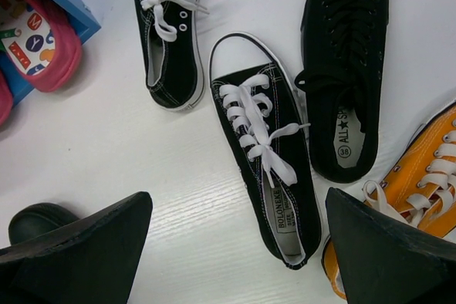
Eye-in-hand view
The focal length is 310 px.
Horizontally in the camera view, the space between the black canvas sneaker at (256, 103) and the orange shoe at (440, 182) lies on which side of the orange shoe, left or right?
left
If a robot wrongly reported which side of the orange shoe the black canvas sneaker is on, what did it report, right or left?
right
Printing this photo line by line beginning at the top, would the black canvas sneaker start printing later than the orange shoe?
no
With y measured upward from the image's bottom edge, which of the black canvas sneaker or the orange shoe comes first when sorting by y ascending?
the orange shoe
